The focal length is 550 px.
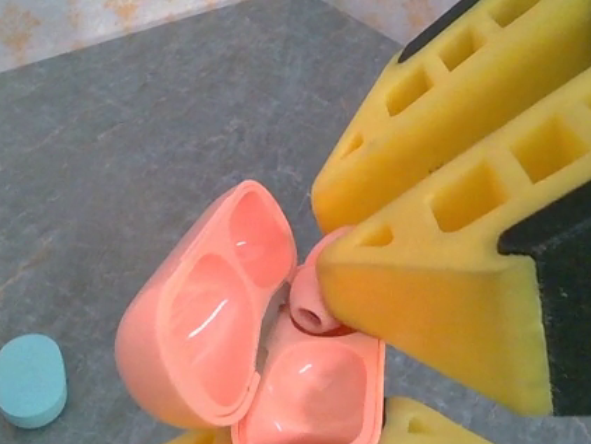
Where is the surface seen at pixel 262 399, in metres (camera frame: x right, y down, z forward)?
(-0.005, 0.027, 0.082)

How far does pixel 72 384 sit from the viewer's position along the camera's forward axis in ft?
1.219

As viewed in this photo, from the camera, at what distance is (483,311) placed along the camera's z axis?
70 millimetres

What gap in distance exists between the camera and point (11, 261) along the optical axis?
432 millimetres

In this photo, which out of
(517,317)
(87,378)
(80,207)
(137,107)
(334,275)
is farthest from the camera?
(137,107)

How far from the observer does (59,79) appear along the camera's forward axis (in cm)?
60.7

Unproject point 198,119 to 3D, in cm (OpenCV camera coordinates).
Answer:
(-10.5, -11.1, 60.0)

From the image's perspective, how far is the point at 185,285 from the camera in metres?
0.080

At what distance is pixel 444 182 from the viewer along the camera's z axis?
0.081 meters

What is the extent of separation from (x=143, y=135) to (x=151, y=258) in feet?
0.541

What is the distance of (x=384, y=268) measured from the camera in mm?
79

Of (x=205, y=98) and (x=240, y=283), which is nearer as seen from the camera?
(x=240, y=283)

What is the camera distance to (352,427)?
0.256 ft

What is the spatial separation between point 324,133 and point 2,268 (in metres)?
0.353

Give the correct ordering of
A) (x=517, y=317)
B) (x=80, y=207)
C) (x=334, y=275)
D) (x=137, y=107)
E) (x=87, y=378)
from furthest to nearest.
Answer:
(x=137, y=107) → (x=80, y=207) → (x=87, y=378) → (x=334, y=275) → (x=517, y=317)

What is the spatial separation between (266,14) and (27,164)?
1.437 ft

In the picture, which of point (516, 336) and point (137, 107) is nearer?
point (516, 336)

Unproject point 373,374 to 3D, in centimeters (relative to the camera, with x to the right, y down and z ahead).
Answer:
(1.2, 2.4, 8.5)

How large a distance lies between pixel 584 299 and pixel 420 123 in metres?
0.046

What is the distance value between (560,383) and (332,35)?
0.778m

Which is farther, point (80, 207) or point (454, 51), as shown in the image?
point (80, 207)

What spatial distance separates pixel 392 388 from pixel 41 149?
0.388 metres

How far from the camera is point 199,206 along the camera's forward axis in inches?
20.06
